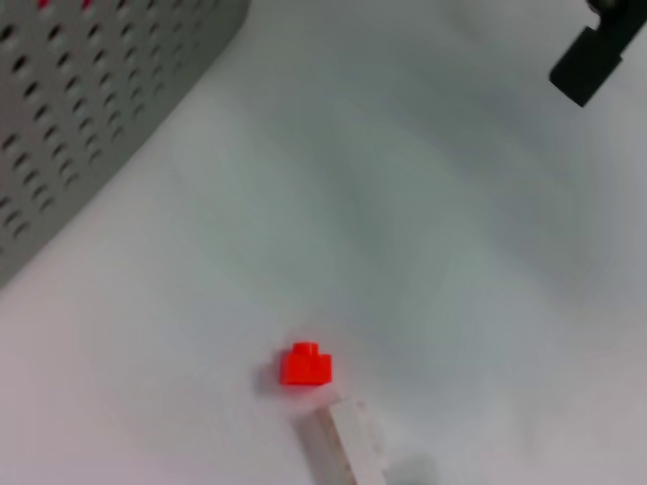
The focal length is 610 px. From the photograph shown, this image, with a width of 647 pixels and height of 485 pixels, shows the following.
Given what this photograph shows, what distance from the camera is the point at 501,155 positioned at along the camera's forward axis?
0.260 m

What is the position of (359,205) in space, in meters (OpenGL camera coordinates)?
(0.017, 0.016, -0.240)

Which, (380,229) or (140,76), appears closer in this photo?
(140,76)

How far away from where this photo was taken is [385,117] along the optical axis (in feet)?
0.829

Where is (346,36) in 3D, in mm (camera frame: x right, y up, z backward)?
(12, 88, -258)

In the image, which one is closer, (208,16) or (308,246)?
(208,16)

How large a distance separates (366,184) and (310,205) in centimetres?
2.5

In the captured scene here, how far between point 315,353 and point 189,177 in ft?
0.261

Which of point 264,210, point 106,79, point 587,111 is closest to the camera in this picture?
point 106,79

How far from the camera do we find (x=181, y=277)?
21.8 centimetres

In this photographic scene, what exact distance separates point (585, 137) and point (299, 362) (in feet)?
0.536

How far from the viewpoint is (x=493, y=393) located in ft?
0.763

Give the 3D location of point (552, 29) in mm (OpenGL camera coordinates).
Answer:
(107, 99, -283)

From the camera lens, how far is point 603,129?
0.274 m

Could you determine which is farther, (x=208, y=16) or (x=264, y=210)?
(x=264, y=210)

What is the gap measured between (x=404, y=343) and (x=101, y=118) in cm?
13.1

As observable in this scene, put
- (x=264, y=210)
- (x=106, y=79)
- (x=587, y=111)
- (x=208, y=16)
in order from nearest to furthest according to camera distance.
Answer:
(x=106, y=79) → (x=208, y=16) → (x=264, y=210) → (x=587, y=111)

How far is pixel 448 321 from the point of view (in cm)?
23.6

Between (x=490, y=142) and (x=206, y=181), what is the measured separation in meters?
0.120

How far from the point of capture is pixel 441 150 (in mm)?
254

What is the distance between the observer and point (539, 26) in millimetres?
282

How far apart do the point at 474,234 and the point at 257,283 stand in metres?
0.090

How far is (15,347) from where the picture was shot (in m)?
0.201
